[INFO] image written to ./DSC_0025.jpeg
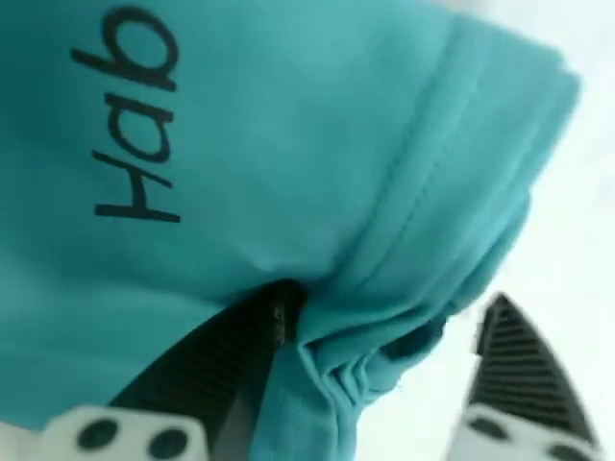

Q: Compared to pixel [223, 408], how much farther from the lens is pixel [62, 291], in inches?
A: about 1.9 inches
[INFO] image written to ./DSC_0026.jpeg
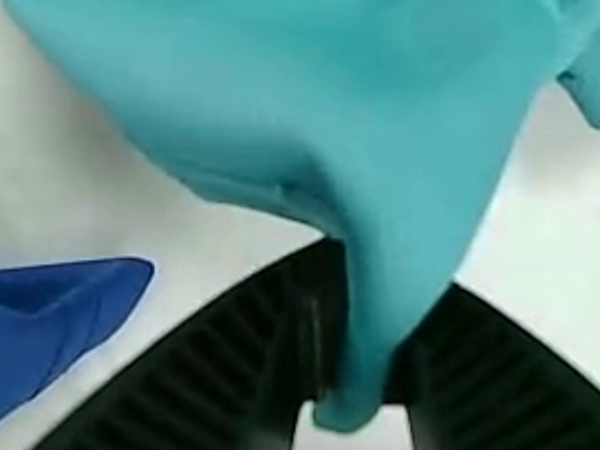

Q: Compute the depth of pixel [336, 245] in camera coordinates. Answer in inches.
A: about 5.1 inches
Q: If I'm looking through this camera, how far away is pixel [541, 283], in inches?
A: about 7.1 inches
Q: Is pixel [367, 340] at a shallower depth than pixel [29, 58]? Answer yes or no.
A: yes
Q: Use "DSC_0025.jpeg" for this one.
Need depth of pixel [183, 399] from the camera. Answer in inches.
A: about 3.3 inches
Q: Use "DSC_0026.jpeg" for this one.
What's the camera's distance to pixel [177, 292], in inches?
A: about 7.6 inches
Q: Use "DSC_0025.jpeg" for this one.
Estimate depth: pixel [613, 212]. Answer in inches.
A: about 4.9 inches
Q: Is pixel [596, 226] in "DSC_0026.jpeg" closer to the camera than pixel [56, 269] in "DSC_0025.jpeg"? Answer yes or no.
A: no
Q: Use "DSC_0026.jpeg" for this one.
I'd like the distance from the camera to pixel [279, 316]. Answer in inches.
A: about 4.6 inches
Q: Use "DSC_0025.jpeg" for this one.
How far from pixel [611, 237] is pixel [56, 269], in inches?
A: about 6.4 inches
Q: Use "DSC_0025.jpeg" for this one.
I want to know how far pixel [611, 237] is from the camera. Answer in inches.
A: about 5.1 inches
